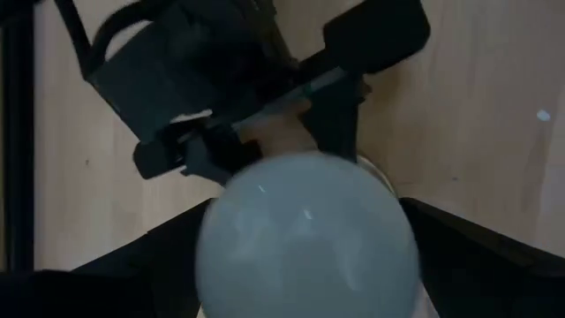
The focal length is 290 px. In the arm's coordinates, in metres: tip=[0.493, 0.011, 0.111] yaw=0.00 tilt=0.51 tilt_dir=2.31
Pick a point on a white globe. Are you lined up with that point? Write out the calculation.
White globe: pixel (306, 254)
Going straight down, the gripper lands at: (352, 187)
Error right in the image ≈ 0.010 m (measured in the arm's xy plane; from this camera angle, the point appears left of the landing spot)
Error up in the image ≈ -0.004 m
Image right, in the arm's axes = (cos(yaw), sin(yaw)) = (cos(0.00), sin(0.00)) = (1.000, 0.000)
Image up, in the arm's axes = (-sin(yaw), cos(yaw)) = (0.000, 1.000)
Move = error right × image right + error up × image up = 0.010 × (1.000, 0.000) + (-0.004) × (0.000, 1.000) = (0.010, -0.004) m
Goal = tip + move = (0.493, 0.011) + (0.010, -0.004) = (0.503, 0.007) m
Distance to move = √(0.010² + (-0.004)²) = 0.011 m
Lined up (within 0.02 m)? 0.011 < 0.02, so yes
